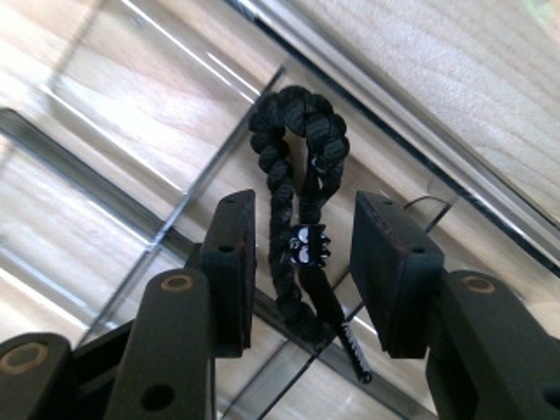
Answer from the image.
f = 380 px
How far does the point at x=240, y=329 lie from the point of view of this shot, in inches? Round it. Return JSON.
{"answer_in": 3}

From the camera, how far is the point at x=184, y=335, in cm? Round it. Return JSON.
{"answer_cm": 6}

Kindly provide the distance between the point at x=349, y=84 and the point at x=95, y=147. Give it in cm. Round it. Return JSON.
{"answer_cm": 9}

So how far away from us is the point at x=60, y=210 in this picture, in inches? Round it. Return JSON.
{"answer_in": 5}

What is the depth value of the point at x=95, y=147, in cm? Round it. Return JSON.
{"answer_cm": 13}

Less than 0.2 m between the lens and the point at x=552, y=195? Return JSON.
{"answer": true}

